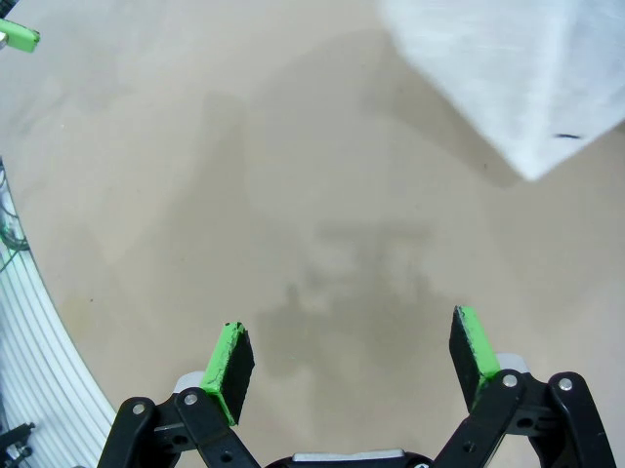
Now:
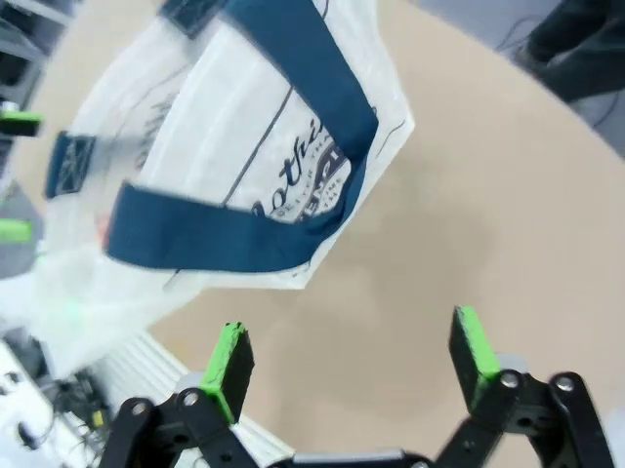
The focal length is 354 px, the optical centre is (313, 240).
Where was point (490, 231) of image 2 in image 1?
[580, 267]
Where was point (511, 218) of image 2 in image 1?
[604, 257]
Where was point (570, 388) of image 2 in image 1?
on the gripper
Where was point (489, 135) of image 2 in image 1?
[596, 144]
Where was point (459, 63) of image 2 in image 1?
[571, 54]
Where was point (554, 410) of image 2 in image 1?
on the gripper
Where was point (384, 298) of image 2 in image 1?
[419, 329]
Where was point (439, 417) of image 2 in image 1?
out of view
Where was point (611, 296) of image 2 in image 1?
out of view
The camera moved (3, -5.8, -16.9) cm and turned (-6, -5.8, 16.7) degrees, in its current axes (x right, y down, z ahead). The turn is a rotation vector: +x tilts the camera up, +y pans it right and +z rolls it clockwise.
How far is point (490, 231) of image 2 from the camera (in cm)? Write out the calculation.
Same point in image 1: (580, 267)
Lens distortion: too large to triangulate
Depth by eye ~ 37.5 cm
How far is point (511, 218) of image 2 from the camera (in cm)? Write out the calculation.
Same point in image 1: (604, 257)
Lens distortion: too large to triangulate
Depth by eye ~ 36.8 cm
